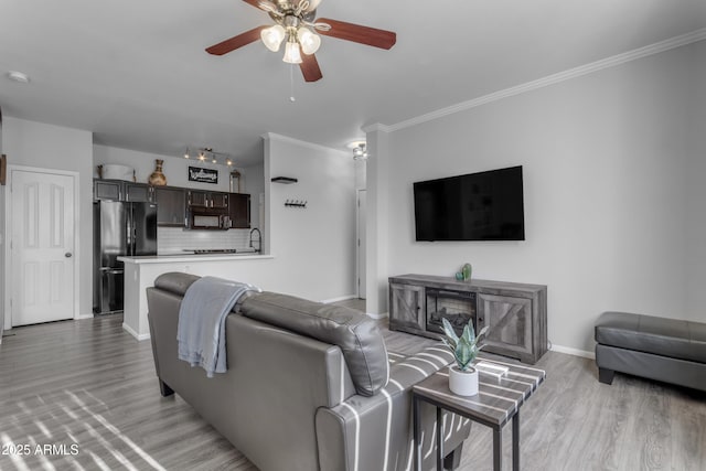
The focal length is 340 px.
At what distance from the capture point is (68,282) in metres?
4.74

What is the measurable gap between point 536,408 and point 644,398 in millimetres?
822

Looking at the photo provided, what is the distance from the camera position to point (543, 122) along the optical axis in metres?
3.43

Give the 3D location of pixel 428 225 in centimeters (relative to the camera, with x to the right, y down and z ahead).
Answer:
(96, -13, 427)

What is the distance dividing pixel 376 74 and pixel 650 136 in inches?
95.8

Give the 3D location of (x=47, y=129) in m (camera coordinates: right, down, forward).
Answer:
(-4.14, -1.44, 4.57)

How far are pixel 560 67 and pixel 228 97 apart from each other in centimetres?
343

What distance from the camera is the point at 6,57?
2.93 m

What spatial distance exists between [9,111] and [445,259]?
5664mm

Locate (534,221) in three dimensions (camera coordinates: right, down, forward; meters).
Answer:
(1.88, -0.15, 3.48)

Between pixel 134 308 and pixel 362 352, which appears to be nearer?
pixel 362 352

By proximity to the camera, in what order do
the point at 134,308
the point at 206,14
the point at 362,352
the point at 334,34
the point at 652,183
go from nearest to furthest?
1. the point at 362,352
2. the point at 334,34
3. the point at 206,14
4. the point at 652,183
5. the point at 134,308

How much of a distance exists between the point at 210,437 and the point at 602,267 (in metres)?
3.43

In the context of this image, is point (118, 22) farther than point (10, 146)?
No

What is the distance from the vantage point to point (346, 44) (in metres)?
2.75

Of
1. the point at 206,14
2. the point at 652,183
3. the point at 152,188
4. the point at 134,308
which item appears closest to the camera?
the point at 206,14

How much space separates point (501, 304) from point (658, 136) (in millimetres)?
1922

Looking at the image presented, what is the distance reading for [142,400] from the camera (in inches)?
94.0

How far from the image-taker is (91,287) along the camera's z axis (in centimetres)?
490

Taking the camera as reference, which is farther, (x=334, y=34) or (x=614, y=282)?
(x=614, y=282)

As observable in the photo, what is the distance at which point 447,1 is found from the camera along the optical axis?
228cm

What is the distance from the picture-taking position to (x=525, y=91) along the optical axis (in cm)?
353

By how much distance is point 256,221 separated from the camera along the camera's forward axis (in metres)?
7.34
